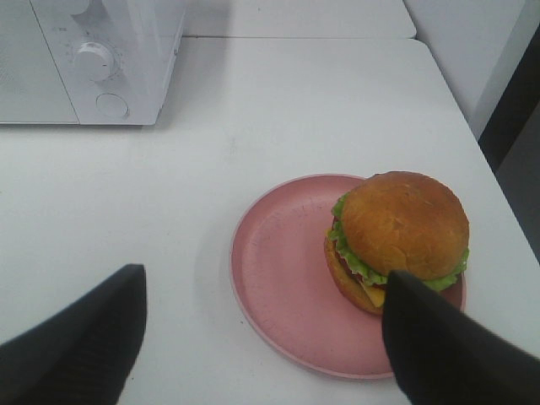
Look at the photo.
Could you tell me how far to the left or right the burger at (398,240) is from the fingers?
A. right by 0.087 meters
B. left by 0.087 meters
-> A
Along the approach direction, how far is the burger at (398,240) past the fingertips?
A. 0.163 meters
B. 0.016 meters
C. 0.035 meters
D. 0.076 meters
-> A
